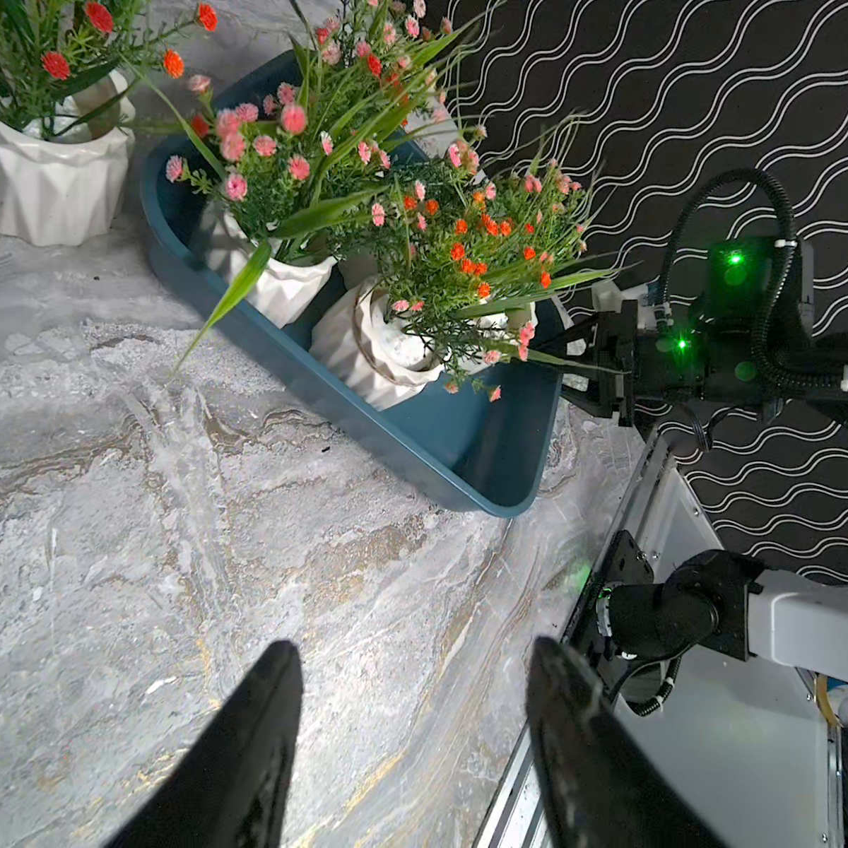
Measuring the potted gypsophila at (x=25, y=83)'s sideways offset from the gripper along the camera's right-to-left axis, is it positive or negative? positive
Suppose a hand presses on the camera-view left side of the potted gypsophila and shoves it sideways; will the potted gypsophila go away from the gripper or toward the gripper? toward the gripper
